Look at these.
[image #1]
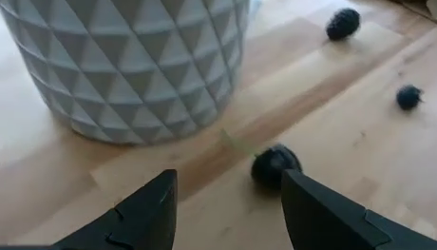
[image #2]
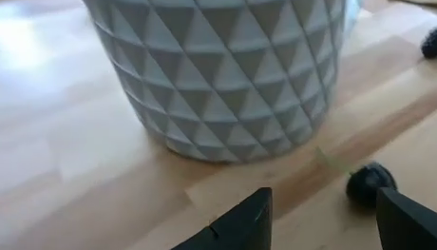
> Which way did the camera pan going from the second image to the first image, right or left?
right
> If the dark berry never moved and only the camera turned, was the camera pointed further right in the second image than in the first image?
no
